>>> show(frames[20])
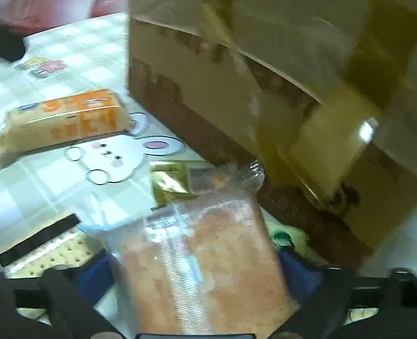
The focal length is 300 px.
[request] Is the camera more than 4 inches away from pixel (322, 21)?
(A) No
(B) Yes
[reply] B
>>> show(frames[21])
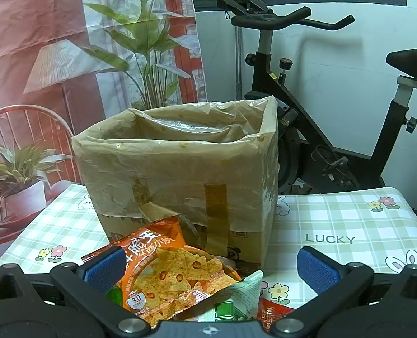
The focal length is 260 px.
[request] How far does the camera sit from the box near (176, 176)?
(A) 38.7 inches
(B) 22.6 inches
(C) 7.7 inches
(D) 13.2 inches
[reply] D
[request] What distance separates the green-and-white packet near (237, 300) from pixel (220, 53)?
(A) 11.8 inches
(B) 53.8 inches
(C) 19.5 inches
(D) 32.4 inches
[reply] B
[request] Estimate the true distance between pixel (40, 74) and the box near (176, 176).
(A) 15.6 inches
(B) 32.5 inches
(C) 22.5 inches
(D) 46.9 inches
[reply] C
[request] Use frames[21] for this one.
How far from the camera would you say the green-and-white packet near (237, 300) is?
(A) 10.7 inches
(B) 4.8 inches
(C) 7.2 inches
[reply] A
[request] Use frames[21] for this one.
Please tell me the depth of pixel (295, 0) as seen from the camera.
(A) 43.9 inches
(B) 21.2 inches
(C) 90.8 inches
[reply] A
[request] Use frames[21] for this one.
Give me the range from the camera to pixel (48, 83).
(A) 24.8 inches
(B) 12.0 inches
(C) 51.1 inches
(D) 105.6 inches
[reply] A
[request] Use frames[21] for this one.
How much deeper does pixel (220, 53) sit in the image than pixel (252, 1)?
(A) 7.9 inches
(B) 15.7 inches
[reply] B
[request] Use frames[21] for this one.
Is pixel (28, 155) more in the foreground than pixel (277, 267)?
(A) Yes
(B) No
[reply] B
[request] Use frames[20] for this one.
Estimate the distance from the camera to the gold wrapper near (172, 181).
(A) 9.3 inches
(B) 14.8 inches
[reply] A
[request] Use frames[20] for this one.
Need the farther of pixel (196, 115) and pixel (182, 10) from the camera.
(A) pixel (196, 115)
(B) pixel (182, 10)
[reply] A
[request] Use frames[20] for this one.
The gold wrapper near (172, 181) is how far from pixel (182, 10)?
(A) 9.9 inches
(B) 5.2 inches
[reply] B
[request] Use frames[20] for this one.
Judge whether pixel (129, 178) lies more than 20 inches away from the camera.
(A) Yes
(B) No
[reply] B
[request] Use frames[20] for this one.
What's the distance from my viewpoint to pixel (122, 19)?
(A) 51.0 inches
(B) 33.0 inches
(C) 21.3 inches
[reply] C
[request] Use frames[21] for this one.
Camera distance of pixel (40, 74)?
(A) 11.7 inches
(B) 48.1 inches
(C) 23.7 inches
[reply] C
